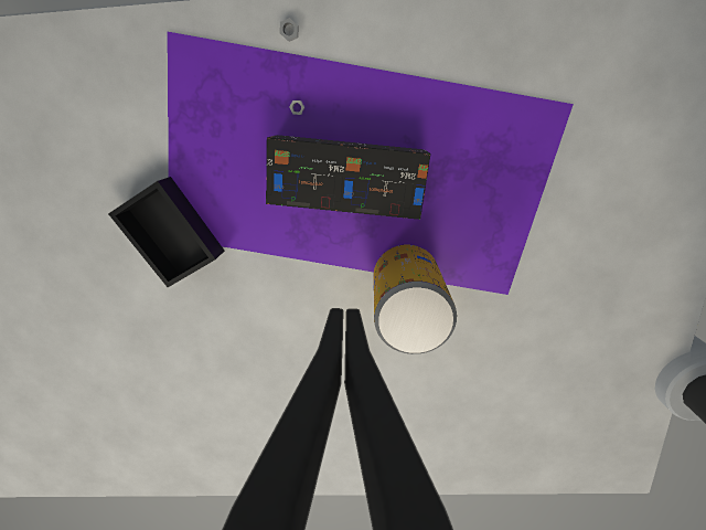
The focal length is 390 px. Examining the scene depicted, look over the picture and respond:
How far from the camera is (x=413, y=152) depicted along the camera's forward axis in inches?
14.24

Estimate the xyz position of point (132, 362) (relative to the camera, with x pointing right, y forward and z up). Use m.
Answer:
(-0.289, 0.516, -0.128)

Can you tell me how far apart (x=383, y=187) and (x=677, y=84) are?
0.295 metres

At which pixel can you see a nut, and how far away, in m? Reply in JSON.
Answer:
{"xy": [292, 109], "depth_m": 0.387}

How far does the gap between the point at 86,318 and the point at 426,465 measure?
0.494 metres

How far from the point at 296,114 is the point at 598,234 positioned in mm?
346

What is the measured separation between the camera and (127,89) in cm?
39.5

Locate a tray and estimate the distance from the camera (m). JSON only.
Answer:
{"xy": [167, 231], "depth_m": 0.443}

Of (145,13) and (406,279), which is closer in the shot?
(406,279)

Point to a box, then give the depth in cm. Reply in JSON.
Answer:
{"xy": [345, 177], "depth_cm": 37.2}

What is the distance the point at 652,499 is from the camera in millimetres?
1605

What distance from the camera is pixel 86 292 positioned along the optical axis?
0.481m

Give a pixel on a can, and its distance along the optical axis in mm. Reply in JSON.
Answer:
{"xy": [412, 300], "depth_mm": 343}

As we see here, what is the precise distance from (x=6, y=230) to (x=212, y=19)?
0.341 metres

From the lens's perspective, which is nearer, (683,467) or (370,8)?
(370,8)

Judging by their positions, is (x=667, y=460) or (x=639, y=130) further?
(x=667, y=460)

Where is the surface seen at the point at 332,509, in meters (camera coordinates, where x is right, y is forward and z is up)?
(-0.088, 1.705, -1.059)

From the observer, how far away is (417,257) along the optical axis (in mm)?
397

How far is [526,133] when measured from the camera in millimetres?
392

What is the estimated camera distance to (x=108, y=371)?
523 millimetres

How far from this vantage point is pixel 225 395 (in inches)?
20.84
